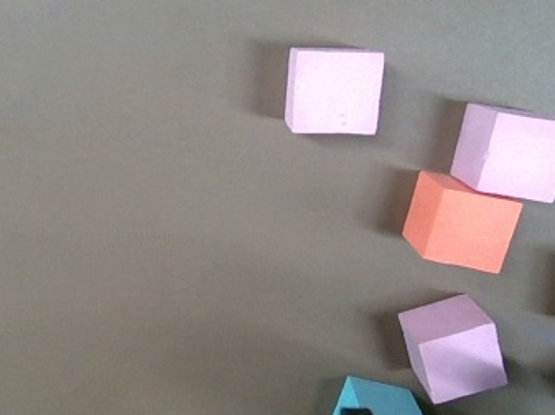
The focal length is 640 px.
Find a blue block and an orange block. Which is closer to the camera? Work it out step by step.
Blue block: pixel (396, 410), depth ≈ 55.9 cm
Orange block: pixel (461, 226), depth ≈ 49.3 cm
Depths: 49.3 < 55.9
Closer to the camera: orange block
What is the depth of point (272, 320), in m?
0.586
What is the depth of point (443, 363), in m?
0.525
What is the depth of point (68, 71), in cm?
53.3
